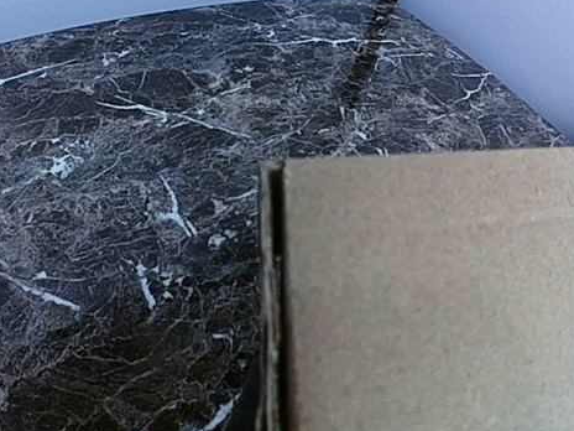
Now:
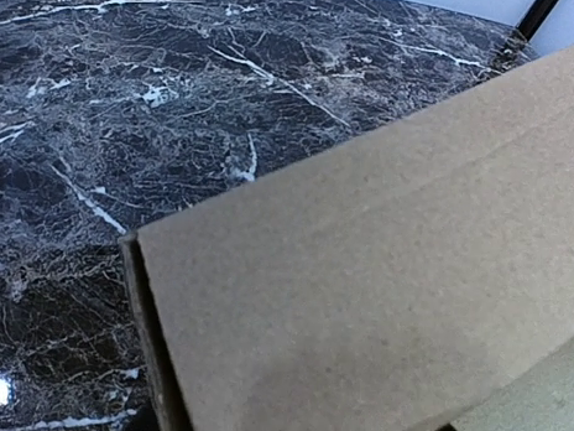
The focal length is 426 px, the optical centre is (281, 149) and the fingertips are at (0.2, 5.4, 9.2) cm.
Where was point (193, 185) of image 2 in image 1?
[125, 241]
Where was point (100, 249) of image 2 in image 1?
[63, 332]
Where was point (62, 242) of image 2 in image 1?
[24, 338]
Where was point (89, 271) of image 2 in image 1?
[60, 357]
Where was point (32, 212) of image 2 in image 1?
out of view
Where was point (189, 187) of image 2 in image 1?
[123, 245]
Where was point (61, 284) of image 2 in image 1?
[39, 378]
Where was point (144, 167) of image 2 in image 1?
[74, 240]
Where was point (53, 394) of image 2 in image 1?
out of view
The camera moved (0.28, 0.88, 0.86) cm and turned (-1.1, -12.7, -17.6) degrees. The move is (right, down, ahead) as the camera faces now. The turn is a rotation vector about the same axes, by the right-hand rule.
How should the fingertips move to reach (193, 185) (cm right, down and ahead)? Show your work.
In image 1: (125, 241)
Lens distortion: too large to triangulate
Estimated depth ≈ 33.3 cm
Right of the camera = (x − centre x) × depth / focal length = (193 − 281) × 33.3 / 426 = -6.9 cm
Down from the camera = (y − centre y) × depth / focal length = (185 − 149) × 33.3 / 426 = 2.8 cm
Offset = (right, down, depth) − fingertips = (-6.9, 2.8, 33.3) − (0.2, 5.4, 9.2) = (-7.1, -2.6, 24.1) cm
Would the fingertips close on that exact spot? no
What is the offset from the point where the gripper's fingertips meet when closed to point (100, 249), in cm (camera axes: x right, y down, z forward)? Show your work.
In image 1: (63, 332)
Lens distortion: too large to triangulate
Estimated depth ≈ 27.7 cm
Right of the camera ≈ -12.8 cm
Down from the camera ≈ 7.1 cm
Offset = (right, down, depth) − fingertips = (-12.8, 7.1, 27.7) − (0.2, 5.4, 9.2) = (-13.0, 1.7, 18.5) cm
Would the fingertips close on that exact spot? no
